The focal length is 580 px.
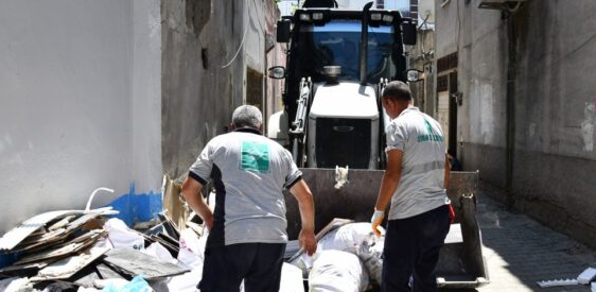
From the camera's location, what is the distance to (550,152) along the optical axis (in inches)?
295

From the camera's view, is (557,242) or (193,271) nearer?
(193,271)

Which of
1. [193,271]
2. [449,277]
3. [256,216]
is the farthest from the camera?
[449,277]

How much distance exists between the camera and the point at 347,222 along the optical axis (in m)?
4.83

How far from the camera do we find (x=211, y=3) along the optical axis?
800 cm

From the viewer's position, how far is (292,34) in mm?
7411

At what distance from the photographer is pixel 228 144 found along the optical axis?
334 cm

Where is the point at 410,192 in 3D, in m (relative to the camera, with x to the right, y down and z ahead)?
(0.73, 0.30, 3.72)

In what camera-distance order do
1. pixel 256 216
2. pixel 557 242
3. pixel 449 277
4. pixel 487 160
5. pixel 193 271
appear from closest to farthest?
1. pixel 256 216
2. pixel 193 271
3. pixel 449 277
4. pixel 557 242
5. pixel 487 160

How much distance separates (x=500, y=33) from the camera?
31.6 feet

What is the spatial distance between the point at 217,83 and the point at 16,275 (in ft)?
17.8

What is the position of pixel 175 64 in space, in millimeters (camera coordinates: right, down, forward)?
(-1298, -867, 6208)

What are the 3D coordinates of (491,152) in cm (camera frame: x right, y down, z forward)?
(340, 11, 1007)

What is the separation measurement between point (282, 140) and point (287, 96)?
0.60 m

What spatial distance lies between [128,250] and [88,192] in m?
0.75

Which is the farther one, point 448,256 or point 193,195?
point 448,256

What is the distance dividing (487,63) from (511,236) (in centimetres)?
407

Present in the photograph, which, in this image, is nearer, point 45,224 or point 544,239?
point 45,224

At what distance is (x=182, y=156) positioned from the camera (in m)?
6.68

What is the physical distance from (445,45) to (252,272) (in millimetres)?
11433

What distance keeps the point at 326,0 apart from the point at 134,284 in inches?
245

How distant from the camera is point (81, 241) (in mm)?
3607

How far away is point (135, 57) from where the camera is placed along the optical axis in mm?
5036
